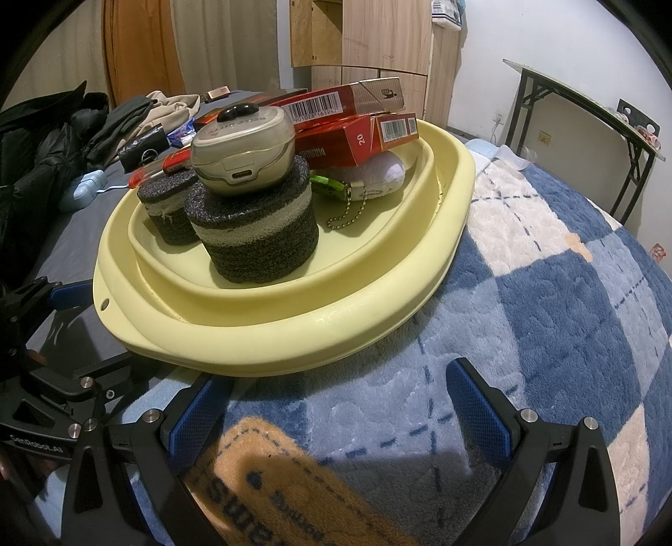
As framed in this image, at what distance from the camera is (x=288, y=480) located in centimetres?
8.9

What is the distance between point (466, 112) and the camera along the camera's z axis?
1.43m

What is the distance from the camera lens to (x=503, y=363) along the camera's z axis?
0.10 meters

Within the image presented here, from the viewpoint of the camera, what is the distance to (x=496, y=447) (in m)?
0.06

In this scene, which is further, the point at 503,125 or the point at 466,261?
the point at 503,125

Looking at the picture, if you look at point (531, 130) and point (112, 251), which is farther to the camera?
point (531, 130)

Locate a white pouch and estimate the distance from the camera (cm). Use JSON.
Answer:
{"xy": [374, 174], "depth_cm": 15.1}

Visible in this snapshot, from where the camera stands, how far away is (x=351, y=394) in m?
0.11

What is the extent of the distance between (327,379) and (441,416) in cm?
5.3

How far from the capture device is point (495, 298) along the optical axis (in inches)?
4.74

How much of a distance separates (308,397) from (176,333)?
0.06m

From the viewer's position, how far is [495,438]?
0.213 ft

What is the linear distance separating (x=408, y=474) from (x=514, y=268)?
4.96 inches

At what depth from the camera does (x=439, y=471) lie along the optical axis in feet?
0.27

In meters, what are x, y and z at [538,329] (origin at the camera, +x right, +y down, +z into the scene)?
(0.106, 0.018, 0.105)

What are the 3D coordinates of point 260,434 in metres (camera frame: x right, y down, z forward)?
(-0.032, 0.062, 0.101)

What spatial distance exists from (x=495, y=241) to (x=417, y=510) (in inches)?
6.13

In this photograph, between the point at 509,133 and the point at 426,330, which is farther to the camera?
the point at 509,133
